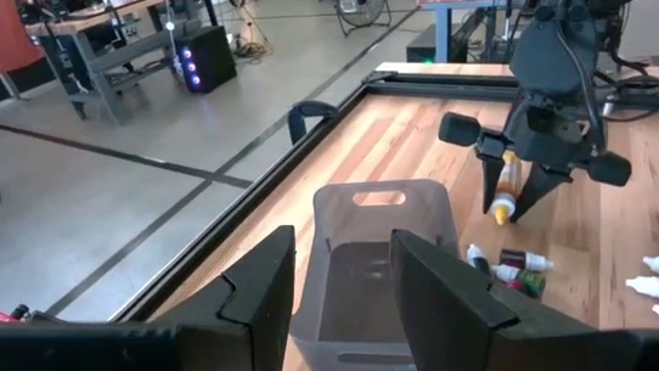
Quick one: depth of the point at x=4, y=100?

about 4117 mm

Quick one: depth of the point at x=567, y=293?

about 375 mm

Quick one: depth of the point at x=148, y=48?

about 3295 mm

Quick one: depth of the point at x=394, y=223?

about 448 mm

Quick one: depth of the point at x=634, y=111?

about 622 mm

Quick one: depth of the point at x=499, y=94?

about 713 mm

